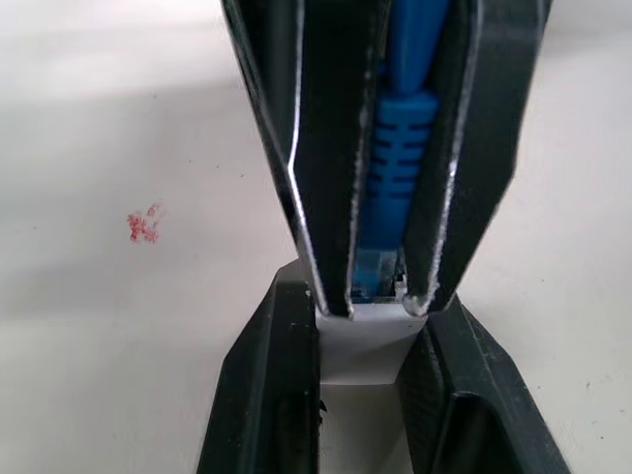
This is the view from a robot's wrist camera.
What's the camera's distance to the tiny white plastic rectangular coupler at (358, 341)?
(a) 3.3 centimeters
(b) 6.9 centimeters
(b)
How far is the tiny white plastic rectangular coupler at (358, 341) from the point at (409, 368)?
1.2 centimeters
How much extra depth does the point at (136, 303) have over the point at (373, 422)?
2.0 centimeters
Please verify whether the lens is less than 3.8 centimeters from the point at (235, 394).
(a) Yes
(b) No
(b)
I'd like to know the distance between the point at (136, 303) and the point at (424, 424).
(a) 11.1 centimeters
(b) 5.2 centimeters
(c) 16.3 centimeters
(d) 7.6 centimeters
(d)
